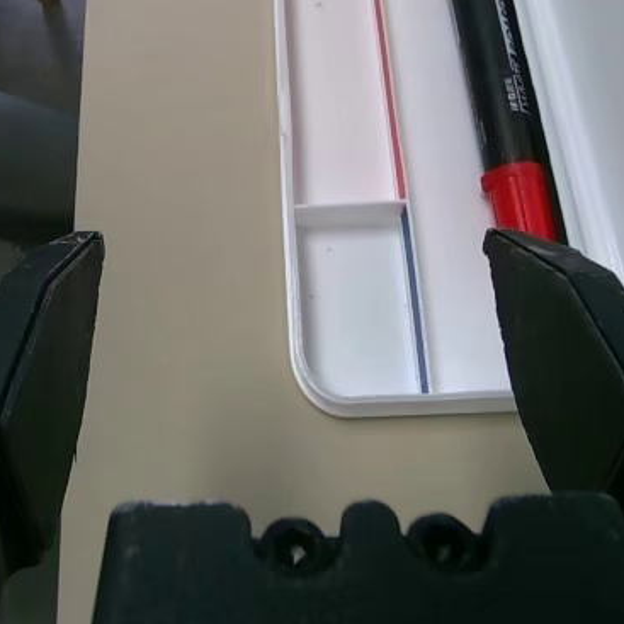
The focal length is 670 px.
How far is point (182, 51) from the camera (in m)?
0.257
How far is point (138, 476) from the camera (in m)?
0.196
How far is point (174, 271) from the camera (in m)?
0.221
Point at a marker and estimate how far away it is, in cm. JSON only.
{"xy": [488, 38], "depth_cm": 23.1}
